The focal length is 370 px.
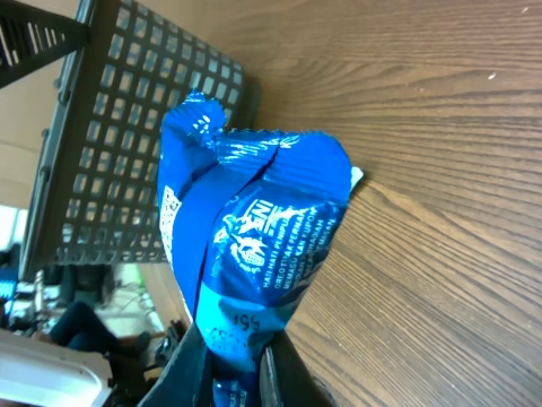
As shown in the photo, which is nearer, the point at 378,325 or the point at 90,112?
the point at 378,325

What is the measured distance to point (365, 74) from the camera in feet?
1.400

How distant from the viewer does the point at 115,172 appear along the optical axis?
49.3 centimetres

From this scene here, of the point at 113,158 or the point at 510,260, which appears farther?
the point at 113,158

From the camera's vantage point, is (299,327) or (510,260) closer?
(510,260)

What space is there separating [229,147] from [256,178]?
12mm

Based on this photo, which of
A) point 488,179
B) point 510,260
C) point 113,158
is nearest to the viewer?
point 510,260

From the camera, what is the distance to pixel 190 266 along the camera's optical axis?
0.251 feet

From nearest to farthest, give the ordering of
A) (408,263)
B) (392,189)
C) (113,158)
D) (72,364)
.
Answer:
(408,263) → (392,189) → (72,364) → (113,158)

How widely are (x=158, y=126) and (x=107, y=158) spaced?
83 mm

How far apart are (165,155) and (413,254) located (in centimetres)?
29.3

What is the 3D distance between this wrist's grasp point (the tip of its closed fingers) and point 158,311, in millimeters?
719

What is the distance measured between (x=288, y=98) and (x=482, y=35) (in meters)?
0.259

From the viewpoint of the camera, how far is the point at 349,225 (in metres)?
0.399

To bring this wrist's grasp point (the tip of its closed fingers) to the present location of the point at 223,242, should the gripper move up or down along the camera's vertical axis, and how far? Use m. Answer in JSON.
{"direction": "up", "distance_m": 0.027}

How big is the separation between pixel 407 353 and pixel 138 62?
1.446 feet

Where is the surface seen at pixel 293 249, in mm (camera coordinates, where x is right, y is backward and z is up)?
(4, -68, -8)

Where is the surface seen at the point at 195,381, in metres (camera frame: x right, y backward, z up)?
(-0.013, -0.062, -0.030)

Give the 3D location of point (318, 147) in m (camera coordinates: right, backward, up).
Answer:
(0.010, -0.075, 0.011)

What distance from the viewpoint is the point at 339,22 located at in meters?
0.479

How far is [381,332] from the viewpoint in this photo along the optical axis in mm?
345

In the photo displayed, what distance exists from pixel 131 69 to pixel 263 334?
0.460 m

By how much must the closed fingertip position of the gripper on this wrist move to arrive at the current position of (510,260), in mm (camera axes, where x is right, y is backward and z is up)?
(180, -184, -6)

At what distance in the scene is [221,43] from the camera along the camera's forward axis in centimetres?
76.3

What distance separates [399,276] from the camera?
34.3 cm

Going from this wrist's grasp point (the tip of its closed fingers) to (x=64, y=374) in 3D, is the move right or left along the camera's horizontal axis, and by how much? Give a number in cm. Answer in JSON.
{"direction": "left", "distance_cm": 23.2}

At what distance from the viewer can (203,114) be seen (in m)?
0.095
